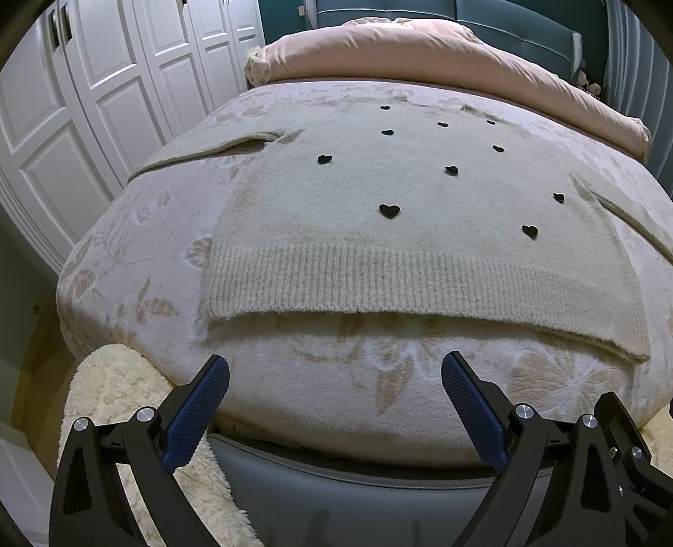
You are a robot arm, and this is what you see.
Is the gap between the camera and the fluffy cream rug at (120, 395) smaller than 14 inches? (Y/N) Y.
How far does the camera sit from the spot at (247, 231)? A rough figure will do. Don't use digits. Ten inches.
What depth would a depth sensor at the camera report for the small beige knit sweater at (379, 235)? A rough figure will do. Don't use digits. Nine inches.
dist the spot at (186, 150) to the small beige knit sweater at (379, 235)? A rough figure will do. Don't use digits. Seventeen inches.
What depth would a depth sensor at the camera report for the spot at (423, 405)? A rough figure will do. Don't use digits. Six inches.
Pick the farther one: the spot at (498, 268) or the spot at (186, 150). The spot at (186, 150).
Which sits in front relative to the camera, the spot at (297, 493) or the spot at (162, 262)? The spot at (297, 493).
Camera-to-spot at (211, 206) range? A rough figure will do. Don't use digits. Twelve inches.
